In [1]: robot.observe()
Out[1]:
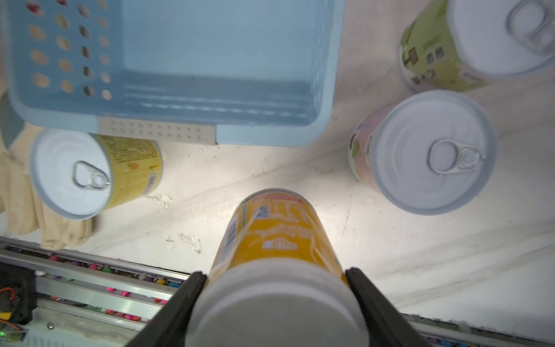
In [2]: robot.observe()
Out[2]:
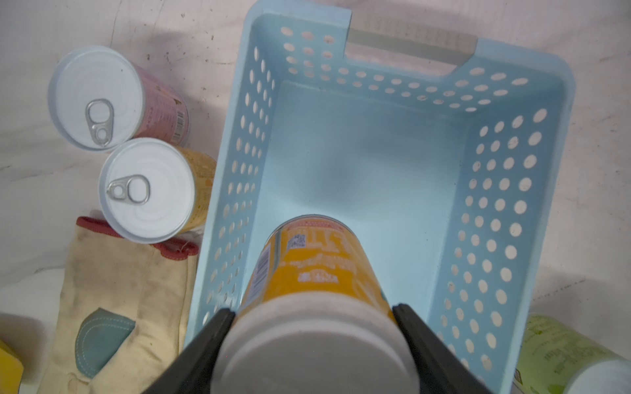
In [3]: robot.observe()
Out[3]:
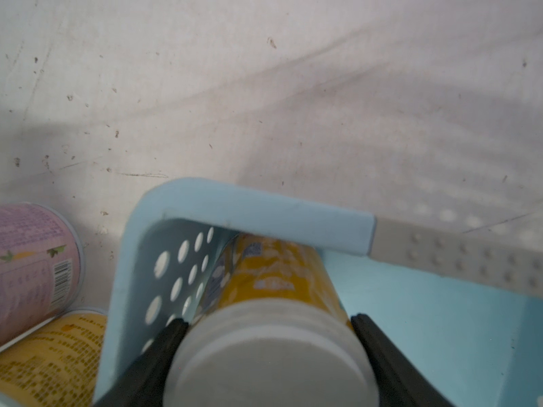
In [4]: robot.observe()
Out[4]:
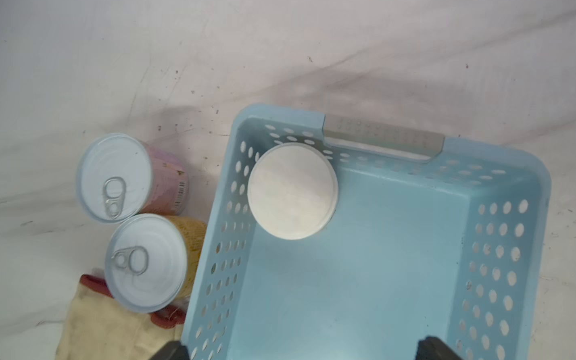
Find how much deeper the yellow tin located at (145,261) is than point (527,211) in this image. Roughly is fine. ~6 centimetres
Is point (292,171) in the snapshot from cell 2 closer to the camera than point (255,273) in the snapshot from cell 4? yes
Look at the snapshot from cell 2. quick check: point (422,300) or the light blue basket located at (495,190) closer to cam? the light blue basket located at (495,190)
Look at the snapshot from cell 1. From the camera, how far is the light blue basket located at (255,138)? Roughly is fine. ~11 centimetres
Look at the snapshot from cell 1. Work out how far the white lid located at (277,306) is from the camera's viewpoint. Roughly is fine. ~6 centimetres
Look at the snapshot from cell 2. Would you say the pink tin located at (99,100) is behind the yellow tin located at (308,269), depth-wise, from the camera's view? yes
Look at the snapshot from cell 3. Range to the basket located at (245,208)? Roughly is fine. ~6 centimetres
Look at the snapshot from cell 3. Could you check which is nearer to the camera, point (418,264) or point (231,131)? point (418,264)
